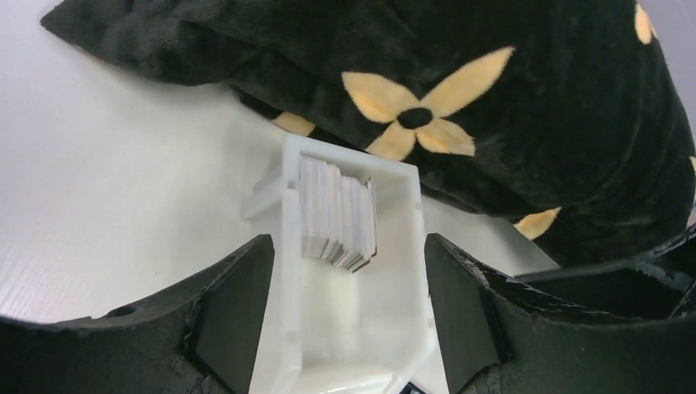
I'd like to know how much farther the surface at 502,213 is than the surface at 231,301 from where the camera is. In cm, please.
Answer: 30.3
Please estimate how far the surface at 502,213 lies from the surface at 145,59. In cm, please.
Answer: 36.3
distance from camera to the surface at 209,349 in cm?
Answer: 8.1
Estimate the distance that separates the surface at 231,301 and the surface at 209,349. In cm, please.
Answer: 1.5
